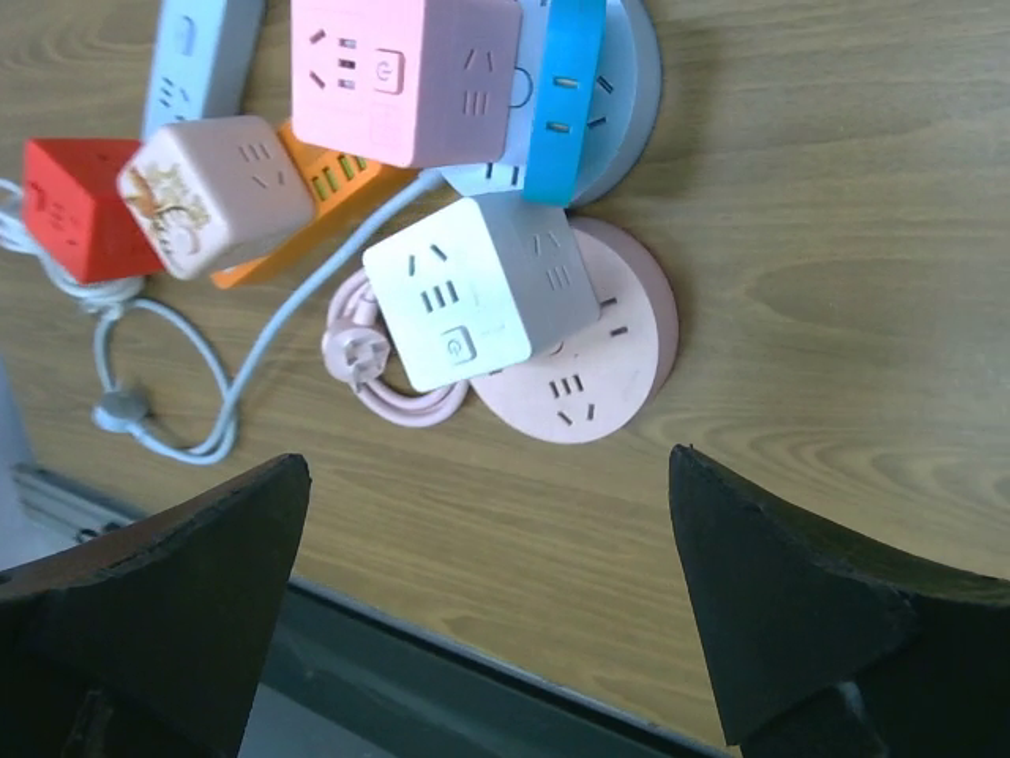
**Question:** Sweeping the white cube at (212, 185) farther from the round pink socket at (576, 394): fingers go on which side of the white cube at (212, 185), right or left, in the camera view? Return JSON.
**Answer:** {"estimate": "right"}

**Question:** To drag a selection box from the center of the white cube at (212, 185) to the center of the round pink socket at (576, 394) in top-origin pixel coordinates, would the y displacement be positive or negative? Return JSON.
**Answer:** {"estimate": "positive"}

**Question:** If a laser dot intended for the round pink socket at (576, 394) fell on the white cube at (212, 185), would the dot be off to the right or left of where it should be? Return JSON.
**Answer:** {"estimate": "left"}

